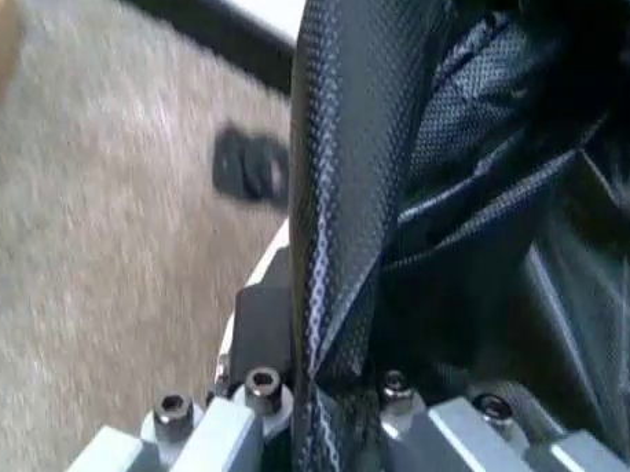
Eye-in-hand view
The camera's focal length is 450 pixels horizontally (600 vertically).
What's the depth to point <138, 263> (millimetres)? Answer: 344
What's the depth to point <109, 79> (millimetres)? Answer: 381
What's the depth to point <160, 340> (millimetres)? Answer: 335
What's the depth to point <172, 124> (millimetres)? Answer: 399
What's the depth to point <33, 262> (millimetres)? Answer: 303
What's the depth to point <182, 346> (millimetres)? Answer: 343
